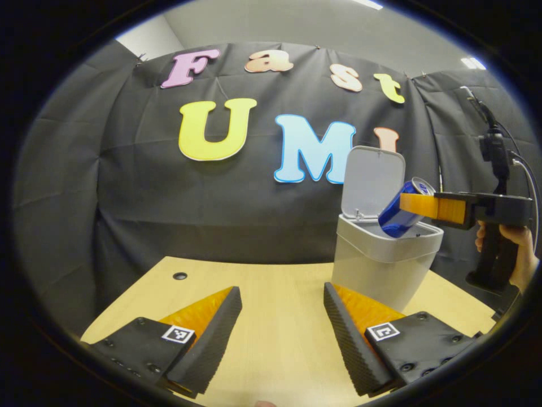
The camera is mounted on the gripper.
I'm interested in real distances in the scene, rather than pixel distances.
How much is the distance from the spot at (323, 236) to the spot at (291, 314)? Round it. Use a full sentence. The 3D distance between the spot at (323, 236) and the spot at (291, 314) comes to 0.43 m.
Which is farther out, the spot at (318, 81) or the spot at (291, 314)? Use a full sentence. Of the spot at (318, 81) and the spot at (291, 314), the more distant from the viewpoint is the spot at (318, 81).
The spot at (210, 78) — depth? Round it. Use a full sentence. Seen from the camera, the spot at (210, 78) lies at a depth of 0.63 m.
